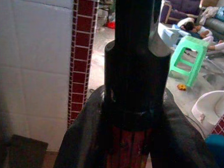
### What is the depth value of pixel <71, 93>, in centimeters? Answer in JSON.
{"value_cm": 68.7}

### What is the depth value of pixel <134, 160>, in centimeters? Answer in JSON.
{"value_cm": 7.5}

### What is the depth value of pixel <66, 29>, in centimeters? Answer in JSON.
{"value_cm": 55.0}

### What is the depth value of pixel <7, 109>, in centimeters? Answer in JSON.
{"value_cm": 73.9}

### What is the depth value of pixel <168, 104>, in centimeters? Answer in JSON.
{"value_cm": 7.4}

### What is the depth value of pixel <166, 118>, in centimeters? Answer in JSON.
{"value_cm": 6.4}

